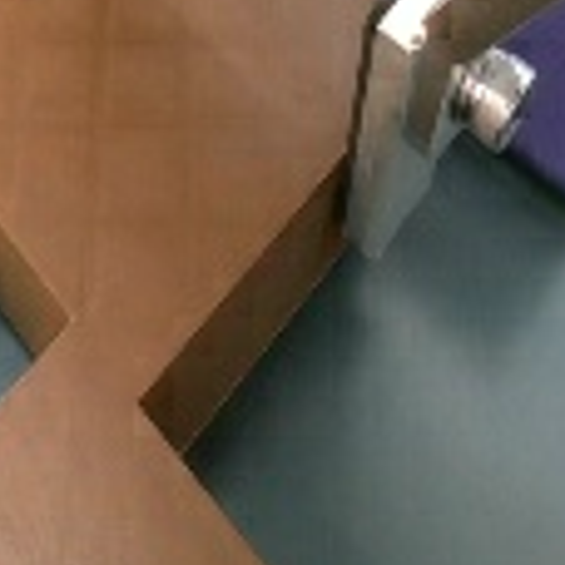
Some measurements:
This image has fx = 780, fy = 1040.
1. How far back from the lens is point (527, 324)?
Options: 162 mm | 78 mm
162 mm
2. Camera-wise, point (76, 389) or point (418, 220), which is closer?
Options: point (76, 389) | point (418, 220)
point (76, 389)
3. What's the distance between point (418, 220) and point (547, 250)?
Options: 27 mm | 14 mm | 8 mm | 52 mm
27 mm
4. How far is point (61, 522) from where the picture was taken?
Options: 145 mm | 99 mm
99 mm
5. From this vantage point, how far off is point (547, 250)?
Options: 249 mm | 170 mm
170 mm
